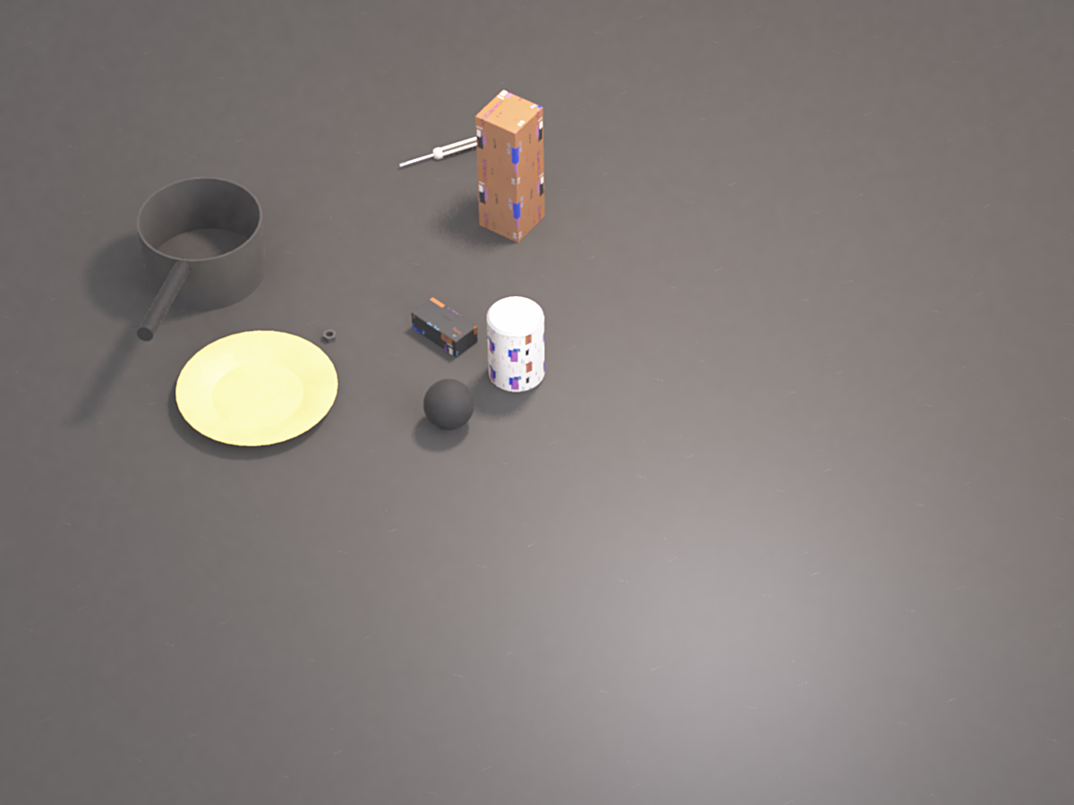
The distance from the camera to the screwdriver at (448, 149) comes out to 436 centimeters.
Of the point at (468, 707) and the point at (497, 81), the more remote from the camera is the point at (497, 81).
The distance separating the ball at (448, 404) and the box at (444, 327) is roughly 17 centimeters.
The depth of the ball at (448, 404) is 395 centimeters.
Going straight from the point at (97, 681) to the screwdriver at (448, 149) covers 104 centimeters.
